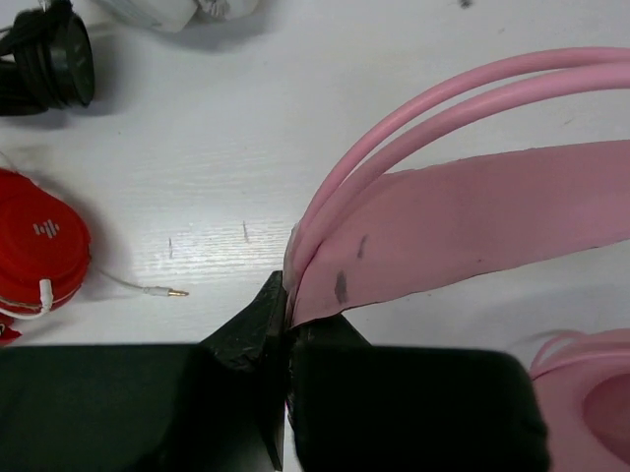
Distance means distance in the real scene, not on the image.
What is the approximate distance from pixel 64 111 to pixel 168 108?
90mm

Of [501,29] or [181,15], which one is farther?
[501,29]

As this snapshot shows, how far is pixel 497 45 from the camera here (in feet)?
1.039

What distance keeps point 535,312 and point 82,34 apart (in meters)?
0.421

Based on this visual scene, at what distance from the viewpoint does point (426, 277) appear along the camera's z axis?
0.315 ft

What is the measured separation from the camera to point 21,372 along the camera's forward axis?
0.032 metres

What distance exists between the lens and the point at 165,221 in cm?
32.2

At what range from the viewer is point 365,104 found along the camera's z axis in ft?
1.046

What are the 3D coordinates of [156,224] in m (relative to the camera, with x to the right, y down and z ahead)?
(-0.133, -0.012, 0.323)

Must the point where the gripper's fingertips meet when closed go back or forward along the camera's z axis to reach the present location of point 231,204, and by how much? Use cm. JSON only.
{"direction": "forward", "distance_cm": 17.2}

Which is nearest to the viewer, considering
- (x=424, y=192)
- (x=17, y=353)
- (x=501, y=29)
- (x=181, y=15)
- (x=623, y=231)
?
(x=17, y=353)

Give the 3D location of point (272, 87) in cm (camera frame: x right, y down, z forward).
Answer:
(-3.6, -12.7, 32.0)

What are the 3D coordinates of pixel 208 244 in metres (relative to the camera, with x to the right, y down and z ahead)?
(-0.089, 0.004, 0.322)

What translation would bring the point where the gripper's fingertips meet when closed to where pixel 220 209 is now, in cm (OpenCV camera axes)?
(-7.3, -4.1, 17.2)

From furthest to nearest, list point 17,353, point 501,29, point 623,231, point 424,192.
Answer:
point 501,29 > point 424,192 > point 623,231 > point 17,353

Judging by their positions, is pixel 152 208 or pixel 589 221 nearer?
pixel 589 221

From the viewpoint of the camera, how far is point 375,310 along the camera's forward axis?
319 mm

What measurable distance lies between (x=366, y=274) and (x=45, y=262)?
0.850ft

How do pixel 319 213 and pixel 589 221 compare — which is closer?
pixel 589 221

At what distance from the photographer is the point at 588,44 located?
31.5 cm

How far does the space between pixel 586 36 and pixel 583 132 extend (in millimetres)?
79

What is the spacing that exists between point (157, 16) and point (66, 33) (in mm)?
67

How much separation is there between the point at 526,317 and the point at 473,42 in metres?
0.231

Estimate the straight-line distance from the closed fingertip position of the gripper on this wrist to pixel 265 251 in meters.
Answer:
0.175

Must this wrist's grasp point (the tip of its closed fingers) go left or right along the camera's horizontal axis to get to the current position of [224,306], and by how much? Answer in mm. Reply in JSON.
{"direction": "left", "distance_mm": 69}

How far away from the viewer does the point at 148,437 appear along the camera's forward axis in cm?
3.0

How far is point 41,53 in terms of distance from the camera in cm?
25.8
